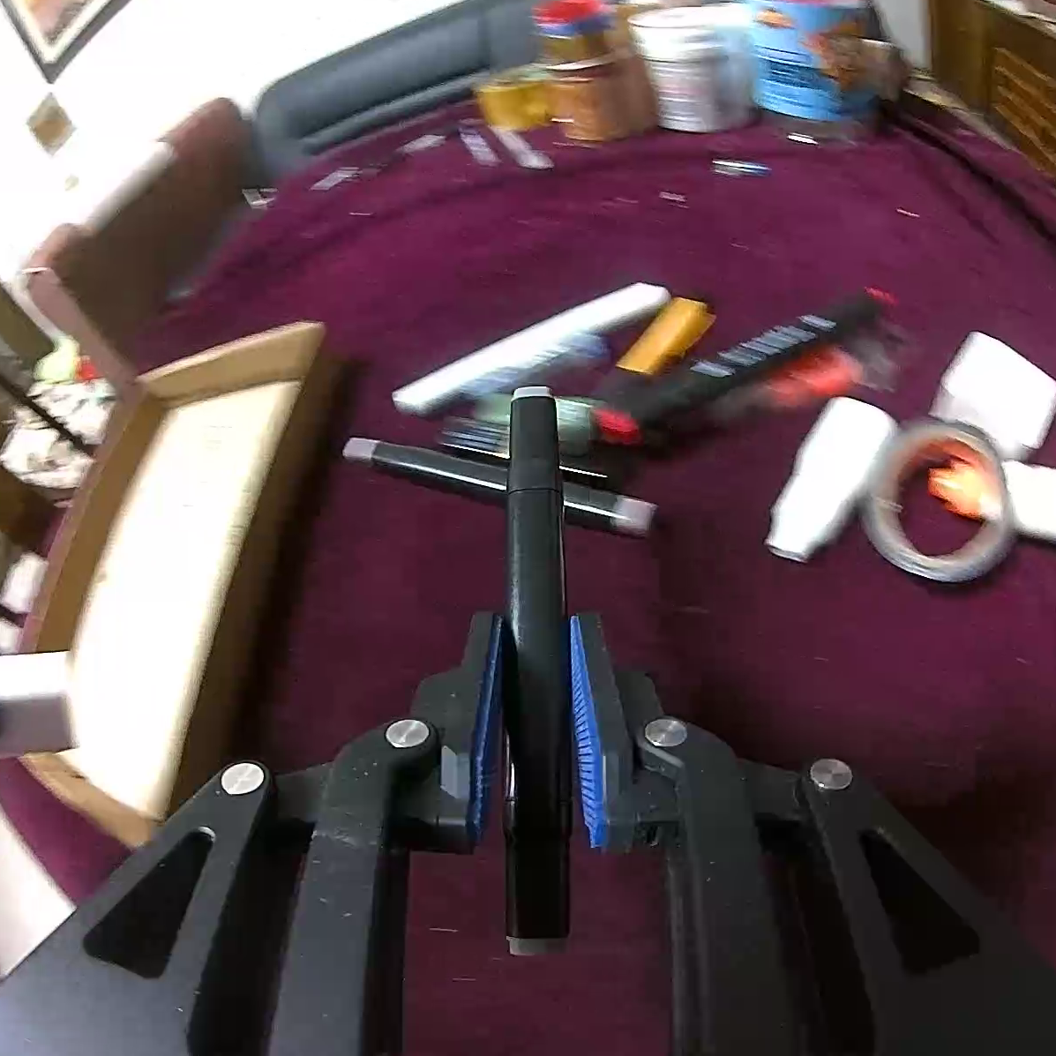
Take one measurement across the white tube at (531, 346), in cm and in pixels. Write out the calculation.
True span ≈ 14.6 cm
Edges: (396, 407), (663, 288)
Span in the image = √((663 − 396)² + (407 − 288)²) = 292 px
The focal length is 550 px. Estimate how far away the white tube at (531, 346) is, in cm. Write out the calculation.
Distance from the camera = focal length × true span / span in the image = 550 × 14.6 / 292 = 27.5 cm
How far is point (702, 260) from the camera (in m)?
0.275
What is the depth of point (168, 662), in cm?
23.0
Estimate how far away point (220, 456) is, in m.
0.305
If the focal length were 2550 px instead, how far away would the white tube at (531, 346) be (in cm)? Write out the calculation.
Distance from the camera = focal length × true span / span in the image = 2550 × 14.6 / 292 = 127.5 cm
